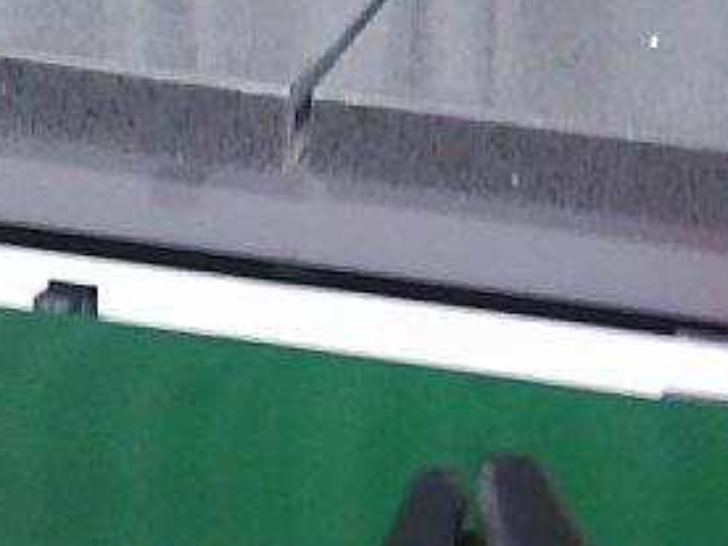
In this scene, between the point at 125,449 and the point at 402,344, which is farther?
the point at 402,344

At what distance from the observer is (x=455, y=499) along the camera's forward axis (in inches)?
4.07

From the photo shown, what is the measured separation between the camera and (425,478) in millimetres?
110

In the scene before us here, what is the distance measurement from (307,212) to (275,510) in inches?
10.61

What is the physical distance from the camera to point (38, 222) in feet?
2.00

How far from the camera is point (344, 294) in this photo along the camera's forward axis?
0.59m

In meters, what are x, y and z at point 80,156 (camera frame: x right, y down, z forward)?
(-0.125, -0.052, 0.584)

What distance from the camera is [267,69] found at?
57.1 centimetres

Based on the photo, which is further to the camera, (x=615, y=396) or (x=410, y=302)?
(x=410, y=302)

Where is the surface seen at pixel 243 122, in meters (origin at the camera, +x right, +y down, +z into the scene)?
(-0.051, -0.064, 0.552)

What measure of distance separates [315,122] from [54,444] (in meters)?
0.24

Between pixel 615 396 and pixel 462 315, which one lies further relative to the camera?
pixel 462 315

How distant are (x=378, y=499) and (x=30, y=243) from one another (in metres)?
0.33

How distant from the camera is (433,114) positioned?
53.8cm

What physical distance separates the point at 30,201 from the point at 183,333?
23.1 centimetres

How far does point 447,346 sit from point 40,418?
228 mm

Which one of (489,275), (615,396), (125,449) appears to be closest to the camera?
(125,449)

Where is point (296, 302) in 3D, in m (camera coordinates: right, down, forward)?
(-0.030, 0.013, 0.580)

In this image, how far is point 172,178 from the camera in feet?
1.92

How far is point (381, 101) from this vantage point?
0.54m

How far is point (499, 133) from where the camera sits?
21.06 inches

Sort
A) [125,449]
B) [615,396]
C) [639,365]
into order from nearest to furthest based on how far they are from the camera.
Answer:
[125,449], [615,396], [639,365]

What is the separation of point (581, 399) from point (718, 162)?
7.14 inches
